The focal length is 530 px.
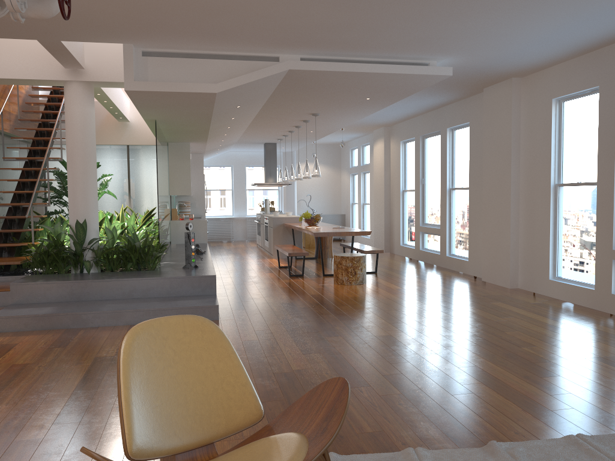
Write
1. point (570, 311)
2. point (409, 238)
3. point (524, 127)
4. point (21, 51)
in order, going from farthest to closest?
point (409, 238) > point (524, 127) > point (21, 51) > point (570, 311)

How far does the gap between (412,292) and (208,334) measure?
193 inches

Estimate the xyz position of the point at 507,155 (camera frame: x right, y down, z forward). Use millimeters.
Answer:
(2596, -972, 6923)

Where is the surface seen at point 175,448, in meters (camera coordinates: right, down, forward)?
(-0.48, 0.79, 1.94)

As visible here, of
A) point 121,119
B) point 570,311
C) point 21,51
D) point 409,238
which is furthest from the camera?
point 409,238

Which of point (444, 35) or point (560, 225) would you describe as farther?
point (560, 225)

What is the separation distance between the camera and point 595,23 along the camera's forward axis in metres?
4.64

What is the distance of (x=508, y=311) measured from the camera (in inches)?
220

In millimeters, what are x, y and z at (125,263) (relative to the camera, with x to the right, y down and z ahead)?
(-2157, 389, 6322)

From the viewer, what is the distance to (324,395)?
6.58ft

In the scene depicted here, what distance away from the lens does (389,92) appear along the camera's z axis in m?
6.72

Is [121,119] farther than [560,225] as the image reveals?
Yes

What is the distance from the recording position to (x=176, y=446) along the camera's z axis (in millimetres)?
1946

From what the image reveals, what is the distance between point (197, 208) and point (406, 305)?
25.1 feet

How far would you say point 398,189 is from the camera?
10997 millimetres

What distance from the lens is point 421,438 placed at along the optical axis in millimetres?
2680

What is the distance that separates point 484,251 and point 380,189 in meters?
4.43

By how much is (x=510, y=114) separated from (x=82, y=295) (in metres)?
5.57

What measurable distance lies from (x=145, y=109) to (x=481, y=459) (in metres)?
5.26

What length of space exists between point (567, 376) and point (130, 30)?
4.44 meters

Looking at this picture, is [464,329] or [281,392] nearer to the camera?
[281,392]

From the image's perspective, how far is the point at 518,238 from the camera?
22.7 ft

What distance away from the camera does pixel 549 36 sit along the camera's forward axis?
16.5ft
